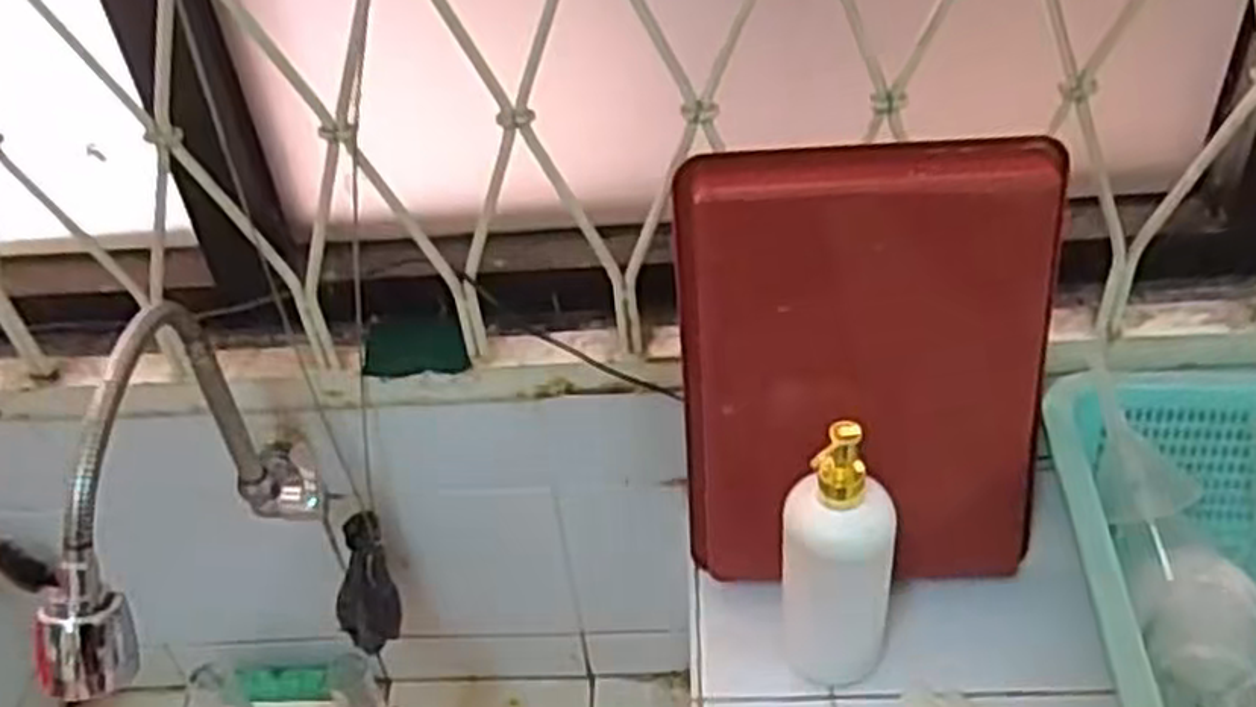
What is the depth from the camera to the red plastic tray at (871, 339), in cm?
71.1
